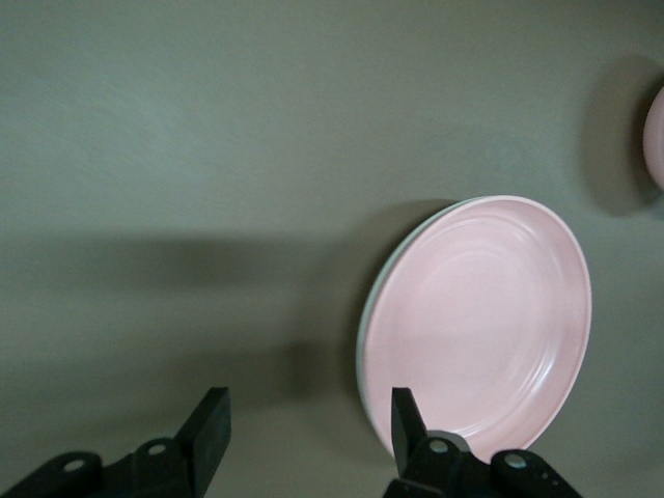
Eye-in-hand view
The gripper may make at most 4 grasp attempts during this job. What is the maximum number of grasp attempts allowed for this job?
The gripper may make at most 4 grasp attempts.
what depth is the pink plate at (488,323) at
297 millimetres.
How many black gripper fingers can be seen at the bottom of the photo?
Two
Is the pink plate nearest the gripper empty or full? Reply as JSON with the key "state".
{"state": "empty"}
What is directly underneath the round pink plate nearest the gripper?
Another plate, pale blue-green
